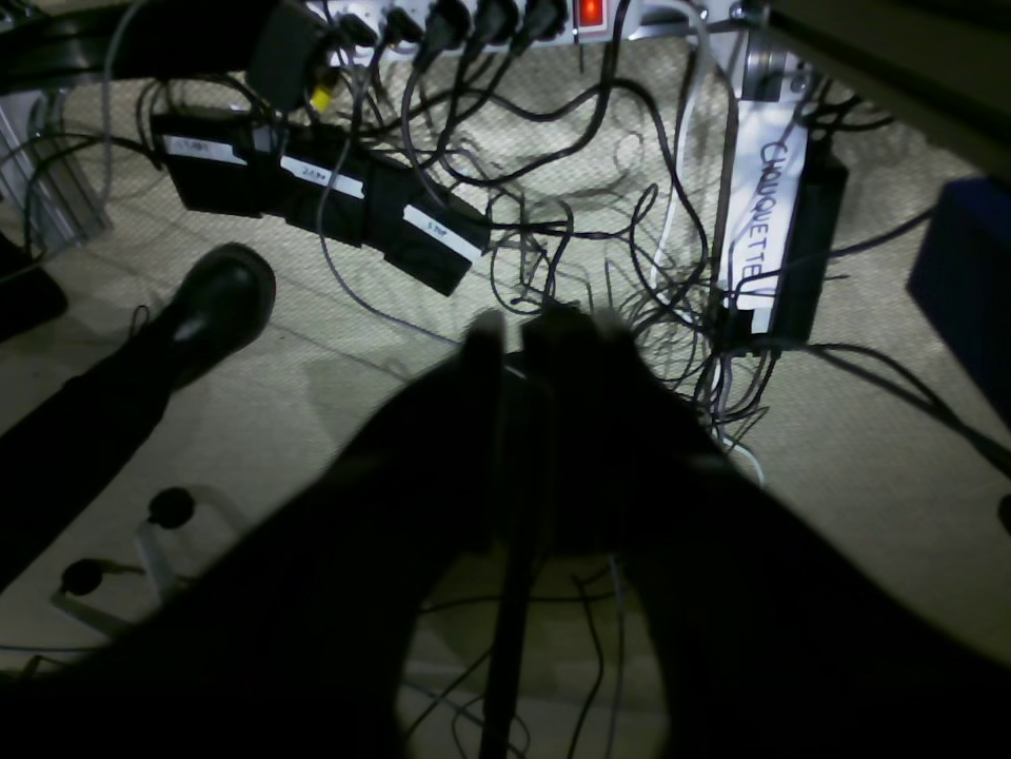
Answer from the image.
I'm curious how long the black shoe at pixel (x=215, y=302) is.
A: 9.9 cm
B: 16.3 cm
B
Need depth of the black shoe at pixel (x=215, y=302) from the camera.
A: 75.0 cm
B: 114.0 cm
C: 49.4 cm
A
